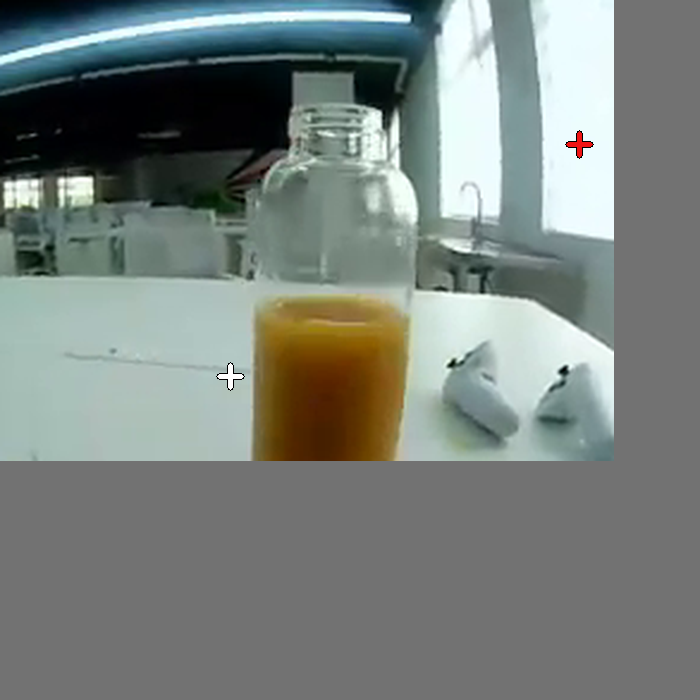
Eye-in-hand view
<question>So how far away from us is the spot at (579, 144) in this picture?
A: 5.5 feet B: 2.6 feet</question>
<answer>A</answer>
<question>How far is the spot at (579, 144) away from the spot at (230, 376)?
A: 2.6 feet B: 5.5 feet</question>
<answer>B</answer>
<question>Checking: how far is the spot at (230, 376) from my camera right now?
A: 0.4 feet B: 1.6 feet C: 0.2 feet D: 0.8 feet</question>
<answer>B</answer>
